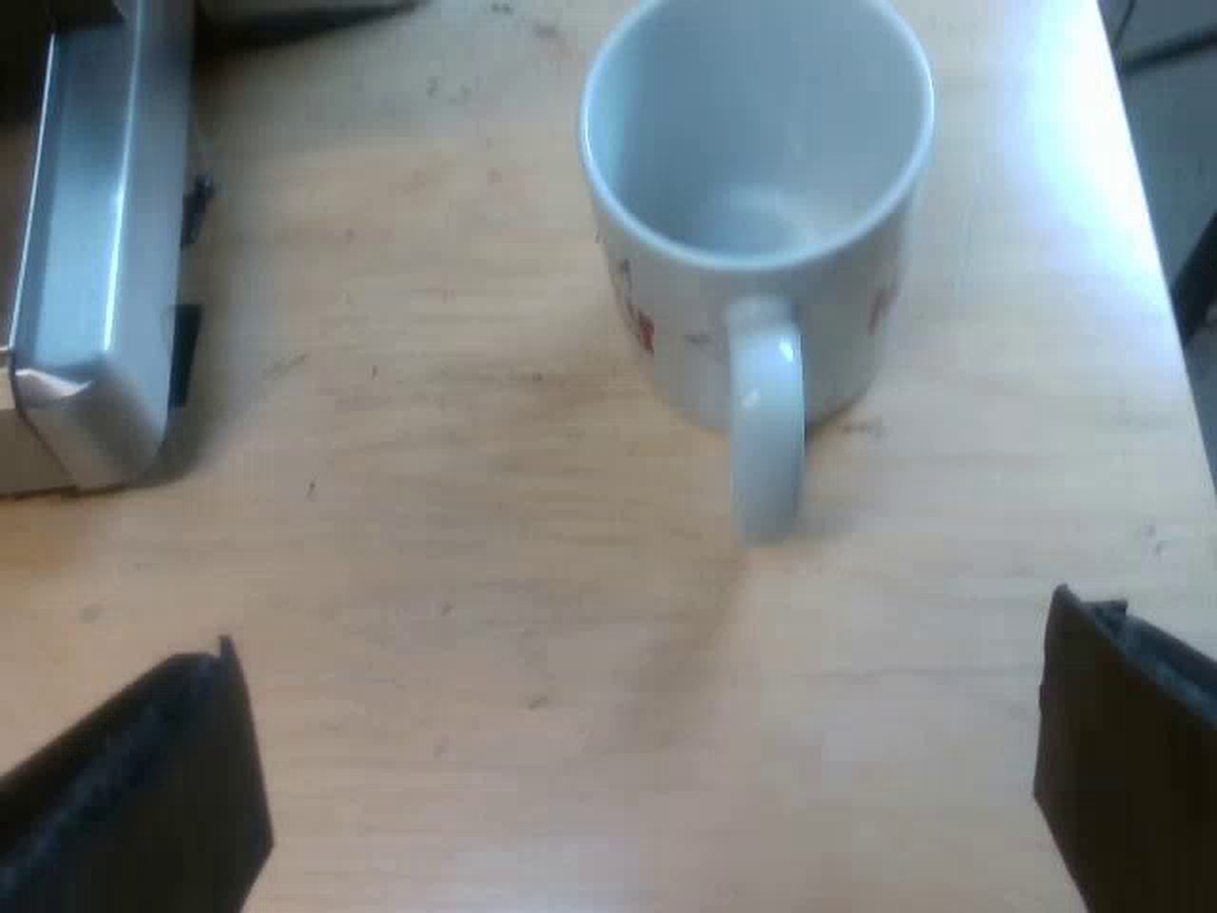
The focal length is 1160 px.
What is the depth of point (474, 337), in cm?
36.0
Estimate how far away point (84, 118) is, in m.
0.340
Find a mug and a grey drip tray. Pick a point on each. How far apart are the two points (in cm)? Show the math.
Mug: at (755, 193), depth ≈ 34.3 cm
Grey drip tray: at (103, 288), depth ≈ 32.0 cm
Gap across the image ≈ 18.4 cm
Depth gap = 34.3 - 32.0 = 2.3 cm
Distance = √(gap across the image² + depth gap²) = √(18.4² + 2.3²) = 18.5 cm
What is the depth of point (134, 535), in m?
0.348
